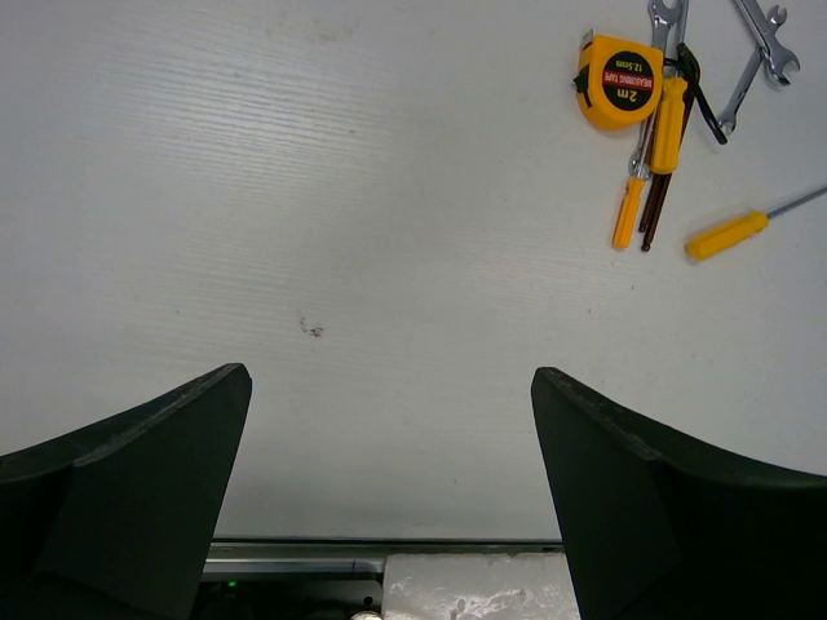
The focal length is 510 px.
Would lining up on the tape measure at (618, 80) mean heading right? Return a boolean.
True
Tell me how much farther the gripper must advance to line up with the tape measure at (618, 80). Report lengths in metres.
0.255
